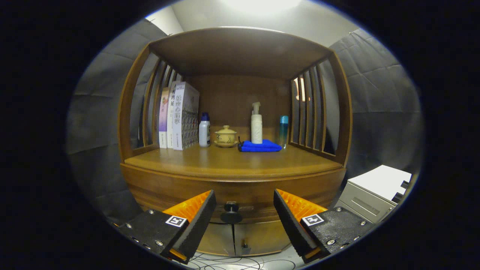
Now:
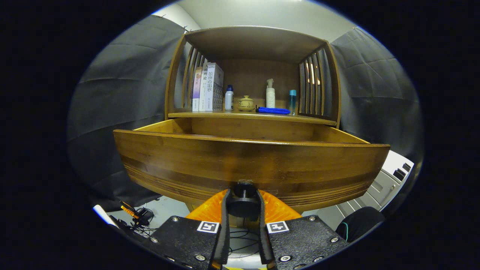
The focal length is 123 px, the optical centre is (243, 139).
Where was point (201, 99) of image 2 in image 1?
[168, 133]
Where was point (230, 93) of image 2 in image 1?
[205, 123]
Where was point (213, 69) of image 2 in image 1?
[182, 91]
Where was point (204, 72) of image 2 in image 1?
[172, 95]
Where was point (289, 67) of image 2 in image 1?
[279, 85]
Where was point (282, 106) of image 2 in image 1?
[271, 135]
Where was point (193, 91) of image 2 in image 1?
[158, 121]
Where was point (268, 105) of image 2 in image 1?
[254, 138]
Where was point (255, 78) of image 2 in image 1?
[237, 100]
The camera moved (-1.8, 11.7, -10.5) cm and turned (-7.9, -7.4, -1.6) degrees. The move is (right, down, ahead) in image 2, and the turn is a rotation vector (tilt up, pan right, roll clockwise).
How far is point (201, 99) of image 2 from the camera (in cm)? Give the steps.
Same point in image 1: (168, 133)
Lens distortion: too large to triangulate
Depth ≈ 48.5 cm
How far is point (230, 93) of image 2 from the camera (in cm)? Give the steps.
Same point in image 1: (205, 123)
Lens distortion: too large to triangulate
Depth ≈ 51.4 cm
